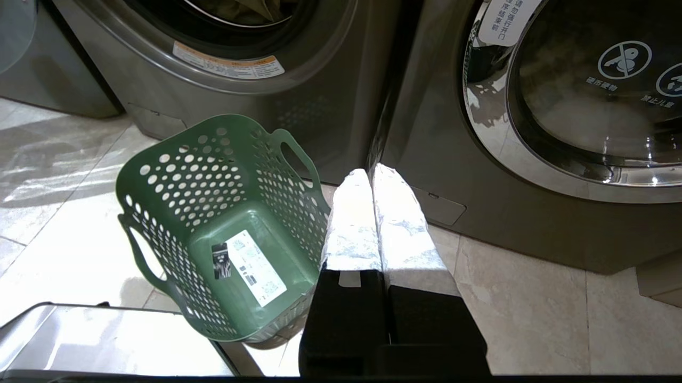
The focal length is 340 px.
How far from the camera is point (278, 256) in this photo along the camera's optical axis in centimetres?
86.4

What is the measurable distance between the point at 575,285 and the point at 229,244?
928mm

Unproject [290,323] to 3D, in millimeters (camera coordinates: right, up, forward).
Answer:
(-115, -294, 763)

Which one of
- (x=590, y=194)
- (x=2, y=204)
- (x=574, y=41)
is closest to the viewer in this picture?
(x=574, y=41)

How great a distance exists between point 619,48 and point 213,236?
34.37 inches

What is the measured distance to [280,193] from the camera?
2.577 ft

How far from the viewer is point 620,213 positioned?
692mm

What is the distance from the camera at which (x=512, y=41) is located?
454mm

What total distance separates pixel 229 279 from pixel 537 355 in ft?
2.524

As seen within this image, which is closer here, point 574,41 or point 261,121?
point 574,41

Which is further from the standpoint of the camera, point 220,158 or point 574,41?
point 220,158

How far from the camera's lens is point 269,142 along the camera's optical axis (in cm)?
67.9

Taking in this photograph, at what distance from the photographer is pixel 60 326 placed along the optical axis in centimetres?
52.2

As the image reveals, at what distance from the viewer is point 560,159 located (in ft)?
1.991

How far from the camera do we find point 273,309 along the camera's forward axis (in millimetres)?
799

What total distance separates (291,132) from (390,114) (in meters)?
0.250

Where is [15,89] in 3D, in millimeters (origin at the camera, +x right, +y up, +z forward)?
(-945, 297, 978)

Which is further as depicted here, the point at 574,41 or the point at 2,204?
the point at 2,204

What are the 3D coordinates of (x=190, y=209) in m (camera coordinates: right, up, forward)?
(-0.354, -0.040, 0.797)

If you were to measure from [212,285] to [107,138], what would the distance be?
22.72 inches

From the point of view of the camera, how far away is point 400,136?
2.334ft

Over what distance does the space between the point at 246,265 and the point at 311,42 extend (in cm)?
53.8

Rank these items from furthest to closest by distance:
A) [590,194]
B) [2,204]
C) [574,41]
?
1. [2,204]
2. [590,194]
3. [574,41]
